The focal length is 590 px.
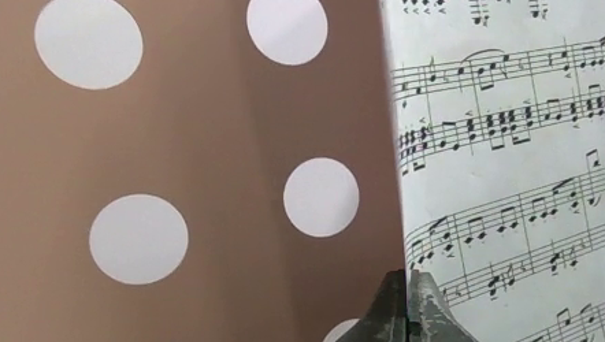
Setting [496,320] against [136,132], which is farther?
[496,320]

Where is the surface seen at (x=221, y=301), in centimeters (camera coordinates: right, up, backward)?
(-1.9, -3.1, -14.5)

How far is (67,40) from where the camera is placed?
13.5 centimetres

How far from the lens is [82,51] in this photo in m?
0.136

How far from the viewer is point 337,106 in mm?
156

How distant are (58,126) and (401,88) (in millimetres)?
79

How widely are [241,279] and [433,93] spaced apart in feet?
0.225

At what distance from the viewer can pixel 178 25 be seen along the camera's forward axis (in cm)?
14.3

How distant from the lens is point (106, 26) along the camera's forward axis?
5.42 inches

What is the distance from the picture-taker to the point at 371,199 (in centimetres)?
15.8

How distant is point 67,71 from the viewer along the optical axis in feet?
0.442

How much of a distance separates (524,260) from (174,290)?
98 millimetres

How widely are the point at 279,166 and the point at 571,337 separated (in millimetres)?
107

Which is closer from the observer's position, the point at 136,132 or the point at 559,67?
the point at 136,132

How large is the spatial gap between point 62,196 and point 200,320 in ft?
0.132

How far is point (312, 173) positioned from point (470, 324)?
0.201 ft

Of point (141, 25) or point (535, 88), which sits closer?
point (141, 25)

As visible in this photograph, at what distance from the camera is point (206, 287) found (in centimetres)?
14.3

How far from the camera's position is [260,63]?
0.491 feet

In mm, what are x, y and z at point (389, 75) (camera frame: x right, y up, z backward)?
(23, 25, -155)

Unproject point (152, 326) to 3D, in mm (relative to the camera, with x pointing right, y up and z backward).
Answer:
(-33, -35, -140)
